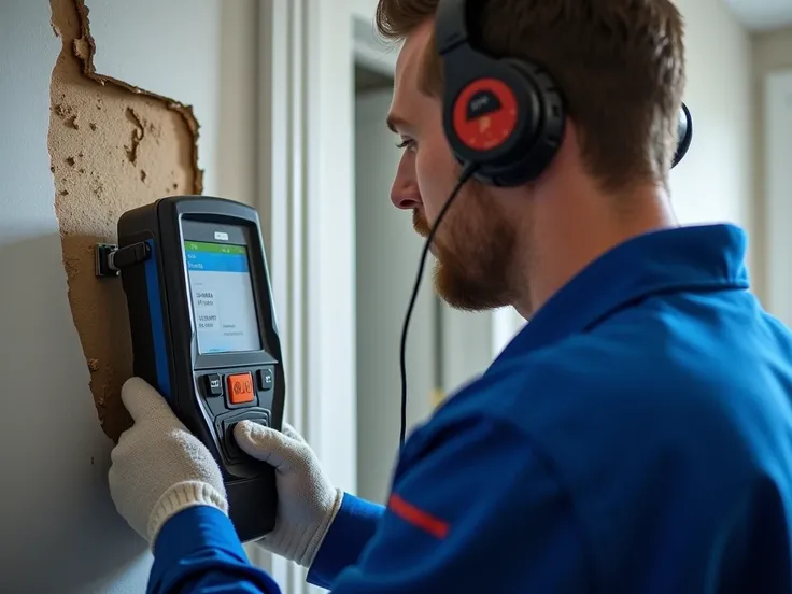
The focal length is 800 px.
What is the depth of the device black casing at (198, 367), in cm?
77.9
